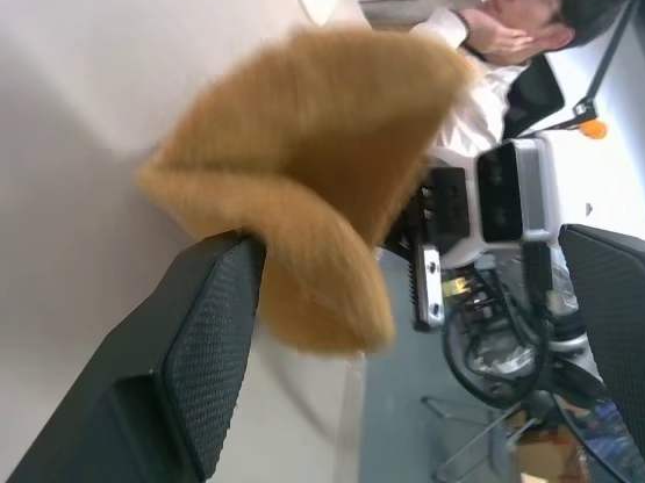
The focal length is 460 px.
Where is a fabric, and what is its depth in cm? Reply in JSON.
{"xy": [300, 152], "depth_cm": 12.2}
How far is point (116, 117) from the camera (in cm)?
13.4
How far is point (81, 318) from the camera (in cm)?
10.7
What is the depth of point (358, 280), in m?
0.10
